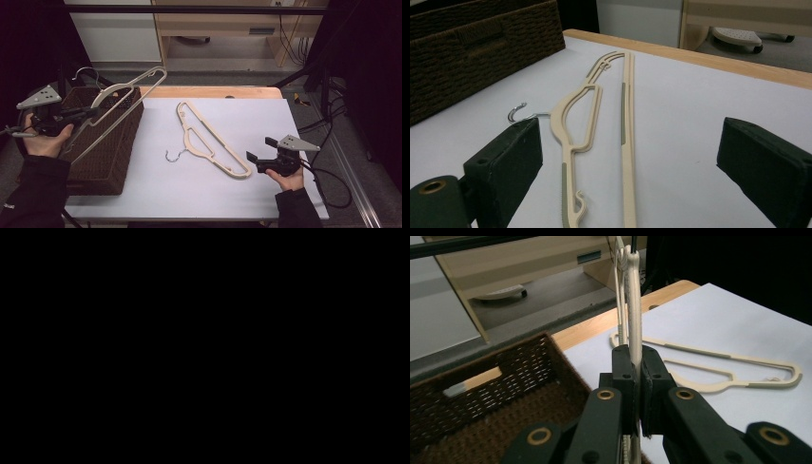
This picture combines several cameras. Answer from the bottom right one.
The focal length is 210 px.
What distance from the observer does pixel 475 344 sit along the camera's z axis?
1.356m

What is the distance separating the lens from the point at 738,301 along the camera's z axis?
0.643m

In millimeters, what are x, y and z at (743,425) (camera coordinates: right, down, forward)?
(231, 131, 355)

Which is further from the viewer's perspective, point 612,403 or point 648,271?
point 648,271

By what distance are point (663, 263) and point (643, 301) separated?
101.9cm

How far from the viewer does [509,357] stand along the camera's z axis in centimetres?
33.6

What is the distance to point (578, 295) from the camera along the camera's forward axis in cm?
186.6

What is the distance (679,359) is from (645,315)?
0.183m

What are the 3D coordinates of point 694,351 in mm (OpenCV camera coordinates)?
(197, 3, 483)

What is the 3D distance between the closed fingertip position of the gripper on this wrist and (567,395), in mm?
303

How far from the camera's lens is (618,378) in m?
0.079

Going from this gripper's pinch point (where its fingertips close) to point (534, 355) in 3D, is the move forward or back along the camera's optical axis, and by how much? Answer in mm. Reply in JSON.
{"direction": "forward", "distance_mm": 250}

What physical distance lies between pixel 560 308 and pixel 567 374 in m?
1.482

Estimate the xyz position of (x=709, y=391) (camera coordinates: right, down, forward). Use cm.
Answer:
(19.1, 8.1, 40.0)

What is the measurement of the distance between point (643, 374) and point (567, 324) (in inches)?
60.49

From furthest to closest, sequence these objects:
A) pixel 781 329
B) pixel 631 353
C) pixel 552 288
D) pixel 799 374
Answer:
pixel 552 288
pixel 781 329
pixel 799 374
pixel 631 353

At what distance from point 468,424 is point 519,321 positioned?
54.18 inches

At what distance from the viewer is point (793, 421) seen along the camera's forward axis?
359 mm

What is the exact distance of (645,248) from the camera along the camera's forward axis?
1769 mm

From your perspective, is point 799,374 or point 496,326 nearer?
point 799,374

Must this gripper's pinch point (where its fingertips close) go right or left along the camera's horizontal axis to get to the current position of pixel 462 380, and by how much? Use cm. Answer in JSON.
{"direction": "left", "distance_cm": 23.2}

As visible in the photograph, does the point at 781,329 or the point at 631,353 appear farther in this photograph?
the point at 781,329

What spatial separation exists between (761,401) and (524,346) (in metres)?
0.446

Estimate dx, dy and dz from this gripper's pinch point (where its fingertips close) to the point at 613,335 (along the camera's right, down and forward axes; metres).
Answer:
(-0.004, -0.045, 0.408)

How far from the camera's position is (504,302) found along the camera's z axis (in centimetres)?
177.9

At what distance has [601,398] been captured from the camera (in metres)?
0.071

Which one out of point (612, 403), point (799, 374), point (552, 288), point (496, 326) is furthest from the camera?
point (552, 288)
